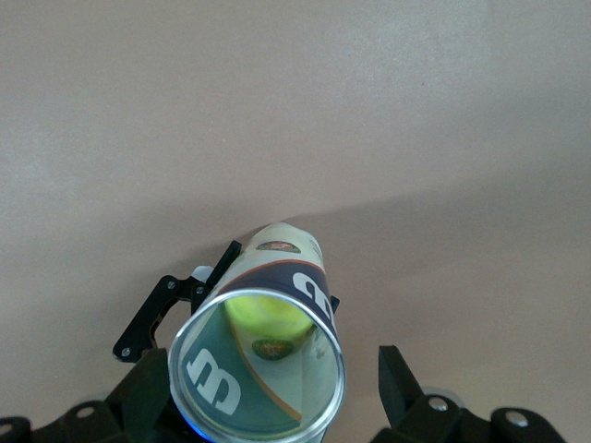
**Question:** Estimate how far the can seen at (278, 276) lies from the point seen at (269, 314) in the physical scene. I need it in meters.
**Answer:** 0.062

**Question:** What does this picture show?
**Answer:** It shows a can-shaped container with a shiny metal rim beside the black jaws of a gripper, against a plain pale surface.

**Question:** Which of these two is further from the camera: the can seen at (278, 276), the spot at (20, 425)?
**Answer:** can seen at (278, 276)

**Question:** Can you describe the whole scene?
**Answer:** A round container with a silver rim and a pale and dark blue printed design is near the bottom of the view, with a bright yellow-green patch visible within its rim. Black gripper parts with metal screws reach in from the lower edge on both sides. The rest of the view is a plain beige-grey surface with soft shadows.

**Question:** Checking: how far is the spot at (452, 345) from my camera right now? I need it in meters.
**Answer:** 0.380

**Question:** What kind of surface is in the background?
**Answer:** It is a plain, smooth, beige-grey surface.

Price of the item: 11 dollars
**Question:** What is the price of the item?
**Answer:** The price of the item is 11 dollars.

